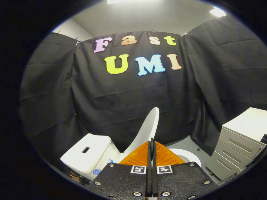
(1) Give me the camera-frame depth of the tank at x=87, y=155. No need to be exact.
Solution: 30 centimetres.
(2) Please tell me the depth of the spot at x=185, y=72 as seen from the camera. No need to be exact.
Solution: 111 centimetres.
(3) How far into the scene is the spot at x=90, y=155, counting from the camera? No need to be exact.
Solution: 30 centimetres.
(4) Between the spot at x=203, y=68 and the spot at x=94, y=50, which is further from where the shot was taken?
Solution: The spot at x=94, y=50.
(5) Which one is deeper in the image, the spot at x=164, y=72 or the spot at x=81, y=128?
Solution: The spot at x=164, y=72.
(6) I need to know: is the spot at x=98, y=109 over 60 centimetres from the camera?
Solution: Yep.
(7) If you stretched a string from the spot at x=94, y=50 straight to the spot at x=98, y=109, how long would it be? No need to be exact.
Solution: 99 centimetres.
